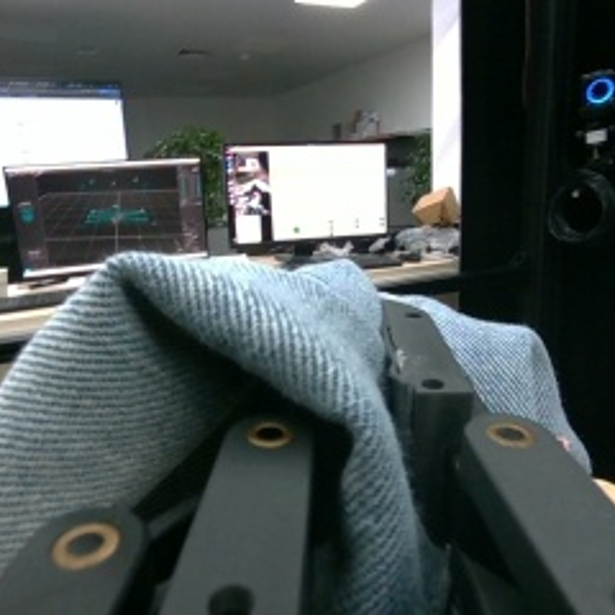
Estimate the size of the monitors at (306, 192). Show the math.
Real size ≈ 58.0 cm
Edge pixels: (225, 198), (384, 188)
Apparent size = √((384 − 225)² + (198 − 188)²) = 159 px
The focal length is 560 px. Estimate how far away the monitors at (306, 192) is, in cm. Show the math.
Distance = focal length × real size / apparent size = 560 × 58.0 / 159 = 204.3 cm
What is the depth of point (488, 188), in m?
1.405
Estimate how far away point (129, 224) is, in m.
1.833
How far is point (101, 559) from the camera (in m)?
0.061
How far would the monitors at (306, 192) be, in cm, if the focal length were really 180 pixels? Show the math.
Distance = focal length × real size / apparent size = 180 × 58.0 / 159 = 65.7 cm
